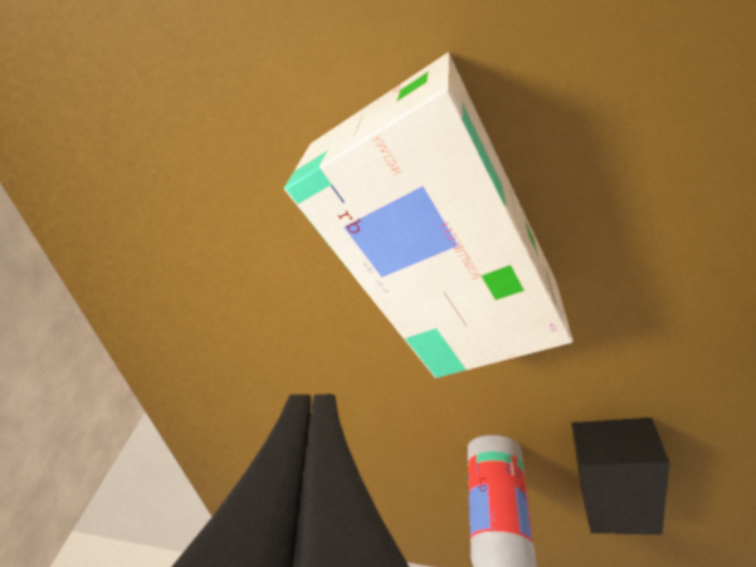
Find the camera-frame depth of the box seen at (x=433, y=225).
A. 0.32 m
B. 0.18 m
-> B
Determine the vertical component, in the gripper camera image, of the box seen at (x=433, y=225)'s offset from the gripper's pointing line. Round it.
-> Up 0.02 m
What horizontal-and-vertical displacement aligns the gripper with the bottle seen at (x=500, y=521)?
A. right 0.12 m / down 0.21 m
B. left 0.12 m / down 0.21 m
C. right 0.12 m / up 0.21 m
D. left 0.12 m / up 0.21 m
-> A
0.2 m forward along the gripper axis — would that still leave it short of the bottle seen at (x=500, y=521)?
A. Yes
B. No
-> B
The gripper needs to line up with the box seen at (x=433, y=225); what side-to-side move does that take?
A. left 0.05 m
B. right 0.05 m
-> B
